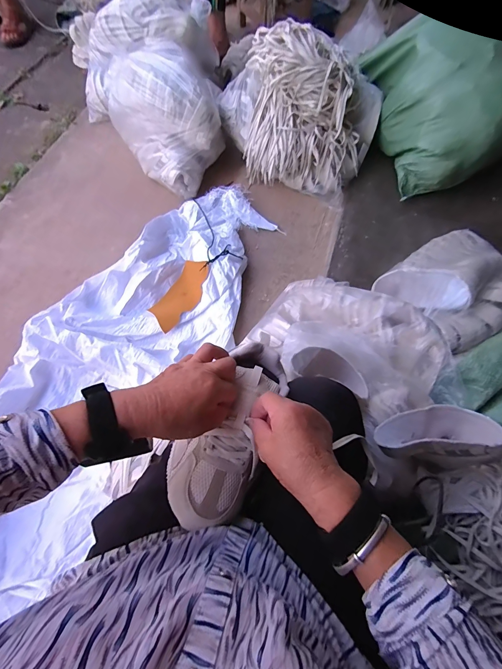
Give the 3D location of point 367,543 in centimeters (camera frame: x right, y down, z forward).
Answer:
(9.4, 16.9, 25.3)

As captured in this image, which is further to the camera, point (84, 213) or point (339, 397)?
point (84, 213)

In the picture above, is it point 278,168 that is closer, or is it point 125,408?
point 125,408

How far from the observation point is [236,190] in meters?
1.058

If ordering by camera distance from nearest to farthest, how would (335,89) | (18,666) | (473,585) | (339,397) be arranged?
(18,666)
(339,397)
(473,585)
(335,89)

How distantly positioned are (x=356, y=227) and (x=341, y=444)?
2.834ft

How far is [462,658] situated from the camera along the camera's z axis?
20.6 cm

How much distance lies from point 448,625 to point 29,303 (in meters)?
1.121

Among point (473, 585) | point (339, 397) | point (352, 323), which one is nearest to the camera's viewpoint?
point (339, 397)

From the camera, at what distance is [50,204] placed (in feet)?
3.716

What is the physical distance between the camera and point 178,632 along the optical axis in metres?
0.219

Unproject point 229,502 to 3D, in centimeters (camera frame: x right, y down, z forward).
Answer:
(-2.4, 19.5, 36.2)

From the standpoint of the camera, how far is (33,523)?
27.19 inches

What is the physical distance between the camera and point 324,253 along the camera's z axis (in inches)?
39.77

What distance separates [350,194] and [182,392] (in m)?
1.075

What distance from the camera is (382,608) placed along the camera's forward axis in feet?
0.783

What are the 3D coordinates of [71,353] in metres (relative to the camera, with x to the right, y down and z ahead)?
(-0.467, 0.050, 0.810)

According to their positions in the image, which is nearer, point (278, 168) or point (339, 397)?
point (339, 397)

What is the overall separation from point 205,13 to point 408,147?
873 millimetres

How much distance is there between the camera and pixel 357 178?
1150 mm

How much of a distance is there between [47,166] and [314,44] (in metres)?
1.045

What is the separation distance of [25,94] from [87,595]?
7.110 ft

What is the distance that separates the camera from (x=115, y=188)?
3.799 ft
